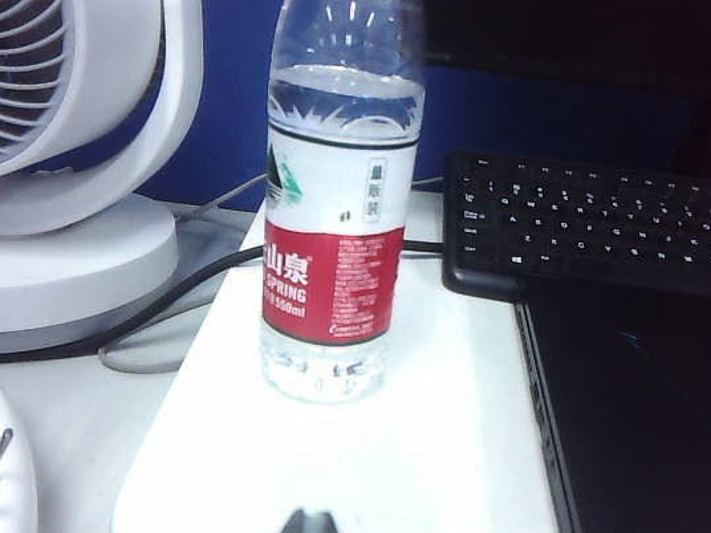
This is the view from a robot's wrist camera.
Compare the depth of the spot at (390, 521) and the spot at (426, 158); which is closer to the camera? Reply in plain English.
Answer: The nearer to the camera, of the spot at (390, 521) and the spot at (426, 158), is the spot at (390, 521).
Compare the depth of the spot at (131, 108) and the spot at (35, 41); which is closer to the camera? Reply in plain English.
Answer: The nearer to the camera, of the spot at (131, 108) and the spot at (35, 41), is the spot at (35, 41).
Compare the depth of the spot at (597, 370) and the spot at (650, 291); which is closer to the camera? Reply in plain English.
Answer: The nearer to the camera, of the spot at (597, 370) and the spot at (650, 291), is the spot at (597, 370).
Estimate depth: the spot at (418, 434). [mm] Reply in plain English.
Answer: The camera depth at the spot at (418, 434) is 274mm.
dist the spot at (390, 521) to the spot at (418, 434) (mm)? Reply in plain English.
Answer: The real-world distance between the spot at (390, 521) and the spot at (418, 434) is approximately 53mm.
